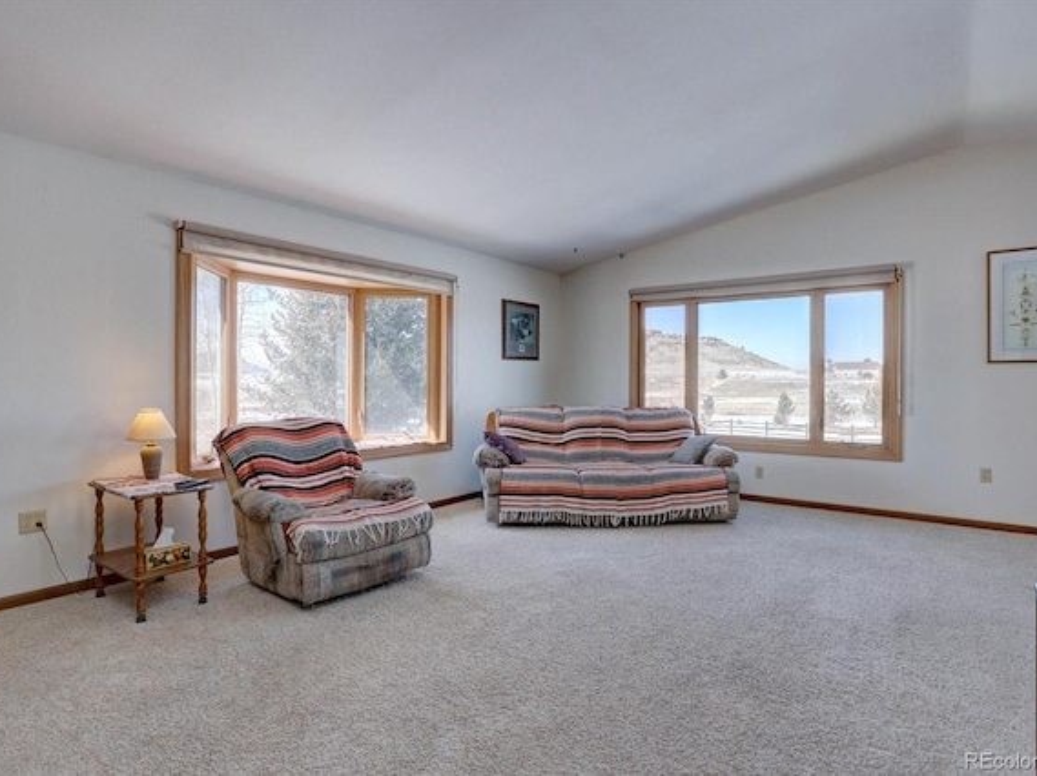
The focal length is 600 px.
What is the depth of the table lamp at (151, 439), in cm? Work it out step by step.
Edge pixels: (133, 419), (159, 477)
True size ≈ 32.5 cm
Size in the image = √((159 − 133)² + (477 − 419)²) = 64 px
Distance from the camera = focal length × true size ÷ size in the image = 600 × 32.5 ÷ 64 = 304.7 cm
